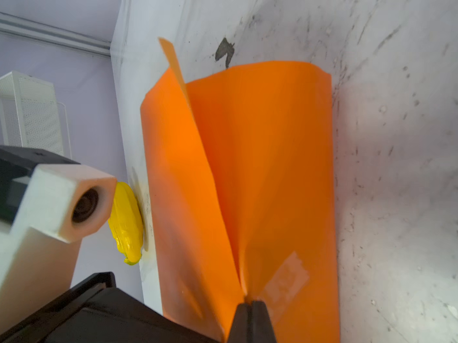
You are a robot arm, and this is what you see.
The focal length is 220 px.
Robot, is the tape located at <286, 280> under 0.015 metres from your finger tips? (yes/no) no
